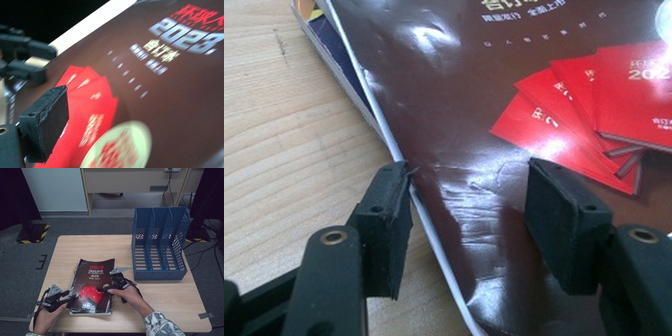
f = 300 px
Measured point to point, the magazine at pixel [532, 90] and pixel [294, 198] are 4.7 inches apart.
The magazine at pixel [532, 90] has a depth from the camera of 5.4 inches.
The camera's distance to pixel [410, 307] comes out to 4.8 inches.
The segment joining pixel [410, 307] and pixel [254, 234] has a length of 2.9 inches.
distance from pixel [576, 121] to pixel [466, 137] is roughly 1.8 inches
A straight line from pixel [314, 141] to pixel [448, 224] would be 3.9 inches long.
